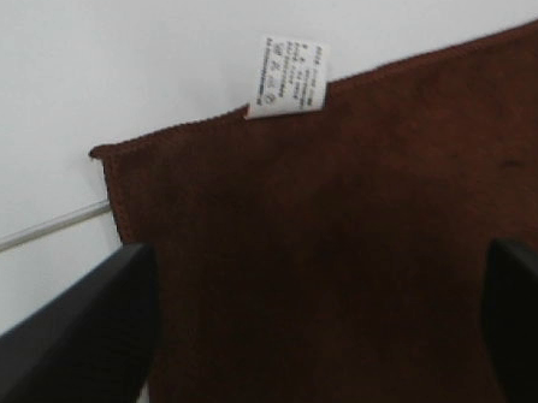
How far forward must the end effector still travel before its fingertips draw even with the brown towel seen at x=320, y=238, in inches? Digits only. 4
